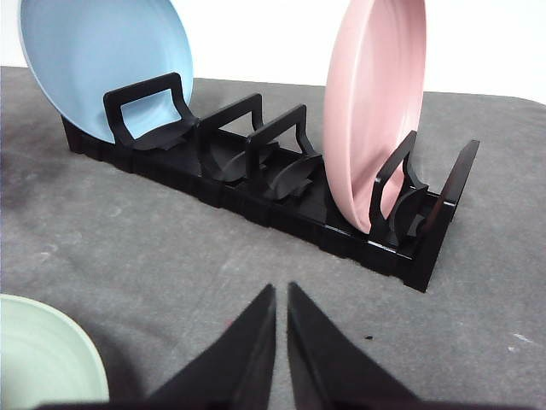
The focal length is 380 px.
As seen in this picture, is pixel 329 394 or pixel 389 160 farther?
pixel 389 160

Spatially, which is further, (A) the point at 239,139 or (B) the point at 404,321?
(A) the point at 239,139

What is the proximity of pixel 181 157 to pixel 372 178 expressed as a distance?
0.684 feet

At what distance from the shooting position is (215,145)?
1.478 ft

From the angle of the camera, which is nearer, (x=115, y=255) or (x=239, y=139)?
(x=115, y=255)

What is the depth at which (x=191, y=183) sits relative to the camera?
0.367 meters

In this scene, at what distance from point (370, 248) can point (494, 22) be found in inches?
20.51

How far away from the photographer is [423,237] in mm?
270

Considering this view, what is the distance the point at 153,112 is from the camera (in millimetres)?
453

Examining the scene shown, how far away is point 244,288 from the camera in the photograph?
0.917 feet

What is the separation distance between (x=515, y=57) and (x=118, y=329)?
2.294 feet

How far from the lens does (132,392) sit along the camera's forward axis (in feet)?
0.696

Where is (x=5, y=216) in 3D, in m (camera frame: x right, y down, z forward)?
(-0.236, 0.011, 0.332)

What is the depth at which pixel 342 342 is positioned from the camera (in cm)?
8.7

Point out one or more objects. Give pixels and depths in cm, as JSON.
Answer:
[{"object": "black dish rack", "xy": [257, 183], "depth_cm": 33.7}, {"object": "pink plate", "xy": [375, 106], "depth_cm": 34.3}, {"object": "blue plate", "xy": [103, 60], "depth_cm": 41.5}]

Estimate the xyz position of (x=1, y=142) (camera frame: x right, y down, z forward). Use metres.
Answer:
(-0.320, -0.071, 0.444)

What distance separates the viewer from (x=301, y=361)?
88 millimetres

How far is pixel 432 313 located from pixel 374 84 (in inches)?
7.46
